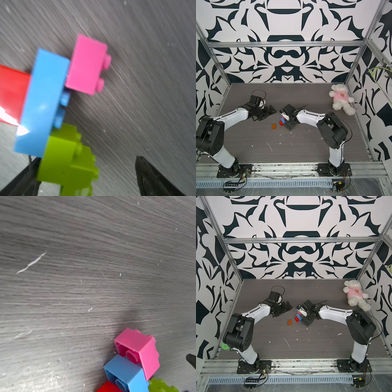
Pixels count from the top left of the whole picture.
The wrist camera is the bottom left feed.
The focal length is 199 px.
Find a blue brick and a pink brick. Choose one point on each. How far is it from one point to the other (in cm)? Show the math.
Blue brick: at (134, 391), depth ≈ 16.1 cm
Pink brick: at (138, 347), depth ≈ 16.5 cm
Offset in the image plane ≈ 3.3 cm
Depth offset = 16.5 − 16.1 = 0.4 cm
Total distance = √(offset in the image plane² + depth offset²) = √(3.3² + 0.4²) = 3.3 cm
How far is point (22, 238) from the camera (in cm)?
12.7
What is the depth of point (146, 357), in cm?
16.7
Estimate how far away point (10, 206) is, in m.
0.121
